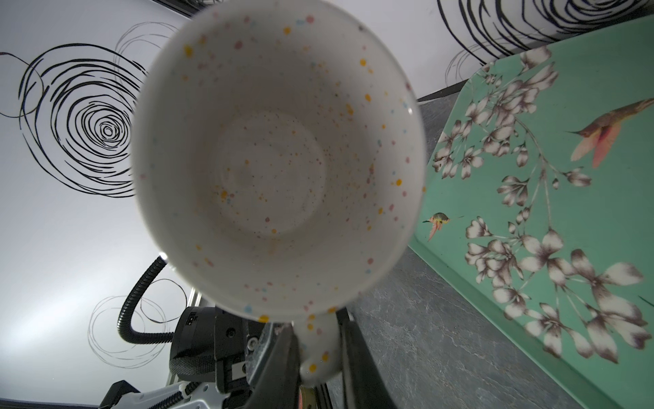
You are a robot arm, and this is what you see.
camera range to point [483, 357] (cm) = 27
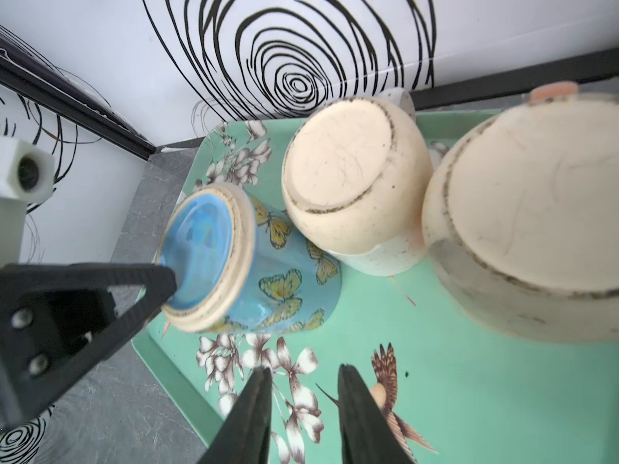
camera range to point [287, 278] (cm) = 16
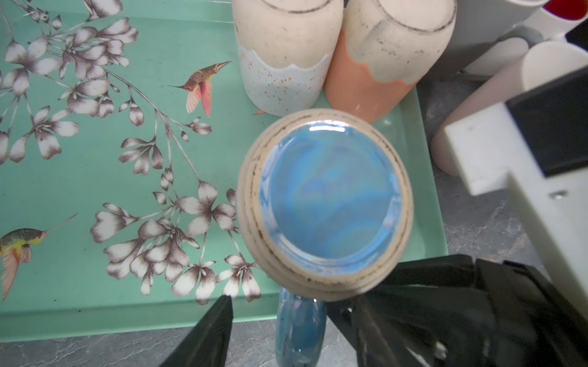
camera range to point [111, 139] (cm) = 20
